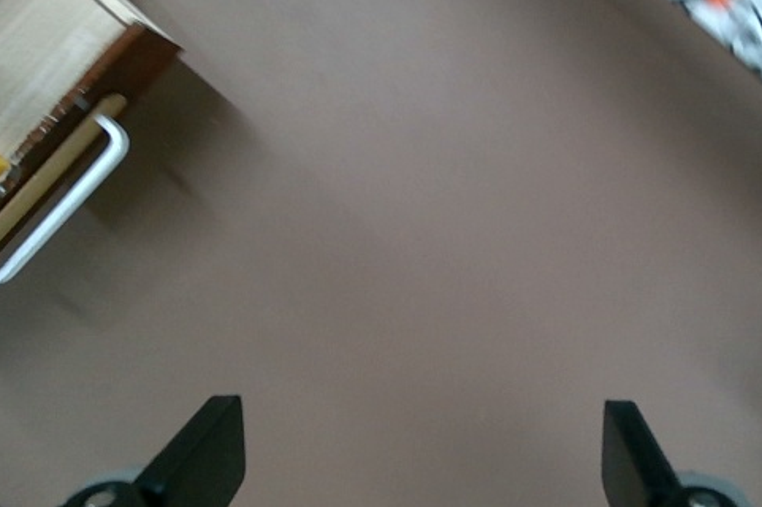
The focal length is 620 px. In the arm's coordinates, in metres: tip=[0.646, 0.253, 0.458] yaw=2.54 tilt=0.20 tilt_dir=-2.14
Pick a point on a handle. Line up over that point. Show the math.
Handle: pixel (114, 151)
Where the gripper would land: (459, 287)
Offset right in the image ~ -0.278 m
Offset up in the image ~ 0.124 m
Image right, in the arm's axes = (cos(yaw), sin(yaw)) = (cos(2.54), sin(2.54)) = (-0.824, 0.566)
Image up, in the arm's axes = (-sin(yaw), cos(yaw)) = (-0.566, -0.824)
Move = offset right * image right + offset up * image up = -0.278 * (-0.824, 0.566) + 0.124 * (-0.566, -0.824) = (0.159, -0.260) m
Goal = tip + move = (0.646, 0.253) + (0.159, -0.260) = (0.805, -0.007) m
Length of the move = sqrt(0.159**2 + (-0.260)**2) = 0.305 m
Lined up to begin with (within 0.02 m)? 0.305 >= 0.02, so no
